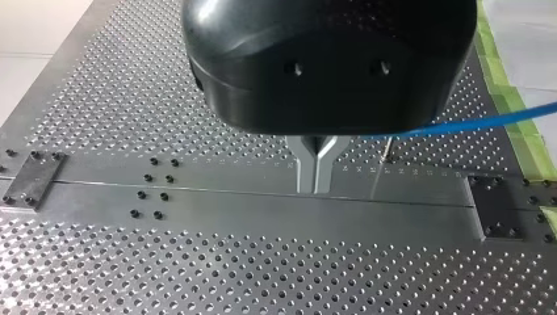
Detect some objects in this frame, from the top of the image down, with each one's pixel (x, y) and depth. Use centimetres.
- green tape: [530, 148]; 60.5 cm
- flat metal plate: [28, 189]; 53.9 cm

